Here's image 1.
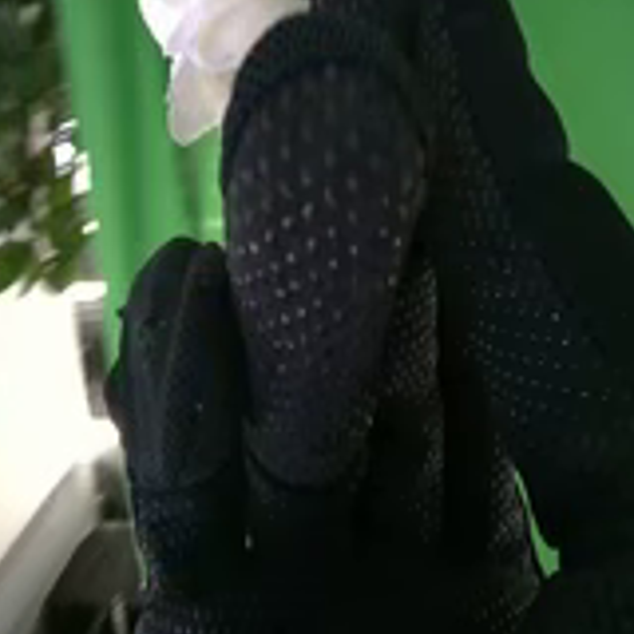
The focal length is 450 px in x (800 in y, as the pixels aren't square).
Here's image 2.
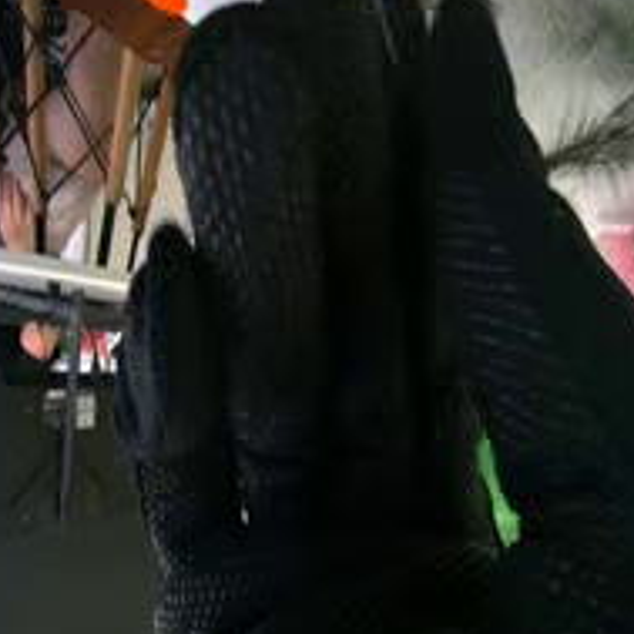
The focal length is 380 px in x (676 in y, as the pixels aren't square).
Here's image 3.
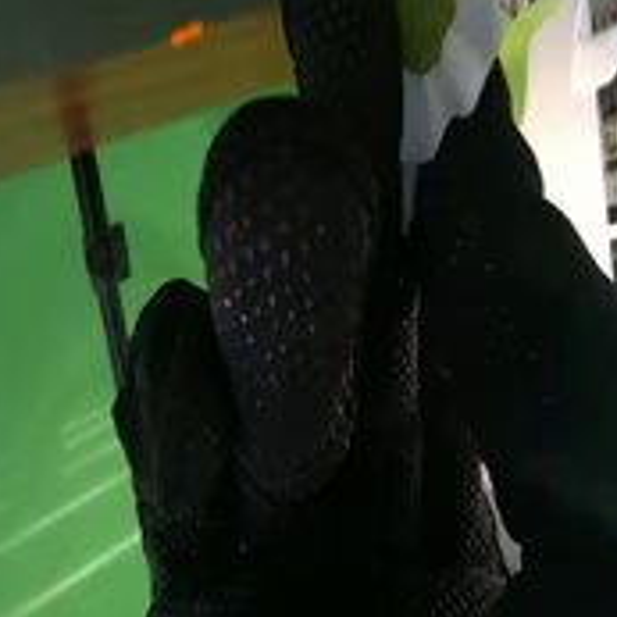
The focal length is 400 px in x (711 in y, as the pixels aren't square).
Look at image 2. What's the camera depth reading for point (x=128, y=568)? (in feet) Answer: 2.5
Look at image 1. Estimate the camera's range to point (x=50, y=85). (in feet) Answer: 8.4
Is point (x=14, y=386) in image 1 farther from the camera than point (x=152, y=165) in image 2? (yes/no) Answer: yes
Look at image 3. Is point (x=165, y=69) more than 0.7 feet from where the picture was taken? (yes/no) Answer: yes
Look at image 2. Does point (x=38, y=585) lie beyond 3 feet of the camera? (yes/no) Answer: no
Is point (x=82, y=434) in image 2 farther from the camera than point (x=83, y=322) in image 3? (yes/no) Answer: no
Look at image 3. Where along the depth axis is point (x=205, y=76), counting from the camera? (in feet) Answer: 1.1
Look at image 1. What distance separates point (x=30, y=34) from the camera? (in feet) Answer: 7.8
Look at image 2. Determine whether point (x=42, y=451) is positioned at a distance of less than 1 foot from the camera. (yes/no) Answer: no
